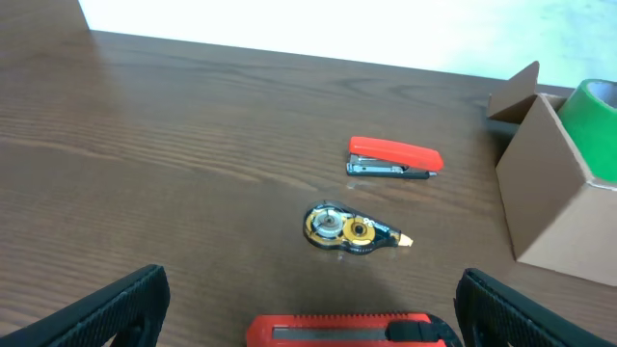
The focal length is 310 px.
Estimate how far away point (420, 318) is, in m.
0.22
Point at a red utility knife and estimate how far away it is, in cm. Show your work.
Location: (348, 331)
Endpoints: (248, 329), (452, 329)
Size in pixels = 452 - 248 = 204 px
True size ≈ 14.4 cm
Depth = focal length × true size / size in pixels = 310 × 14.4 / 204 = 21.9 cm
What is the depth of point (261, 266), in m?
0.26
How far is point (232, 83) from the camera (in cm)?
49.2
